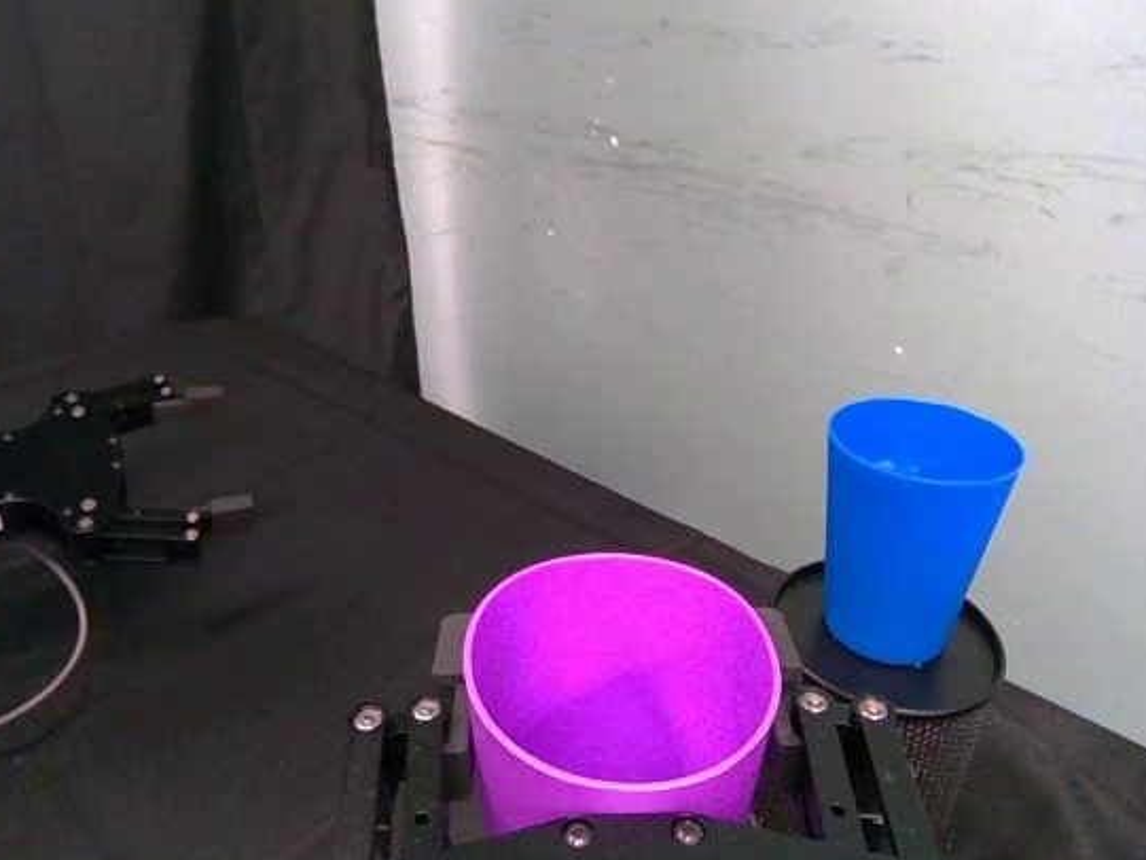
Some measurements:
<question>What's nearer the camera in this picture, the blue cup at (886, 551) or the purple cup at (623, 676)?</question>
<answer>the purple cup</answer>
<question>how long is the blue cup at (886, 551) actually, not in the image
A rough figure will do.</question>
<answer>10 centimeters</answer>
